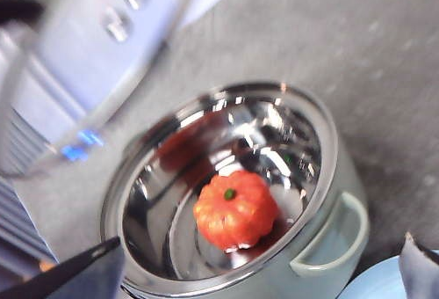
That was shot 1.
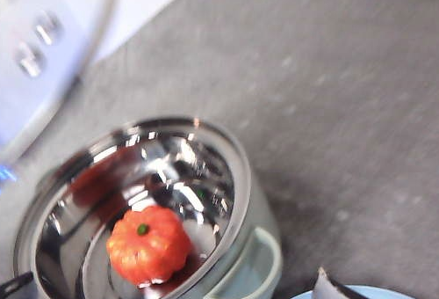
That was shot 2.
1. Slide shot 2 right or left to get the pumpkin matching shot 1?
Right.
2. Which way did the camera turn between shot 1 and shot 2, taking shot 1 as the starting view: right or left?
Right.
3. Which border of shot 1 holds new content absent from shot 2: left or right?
Left.
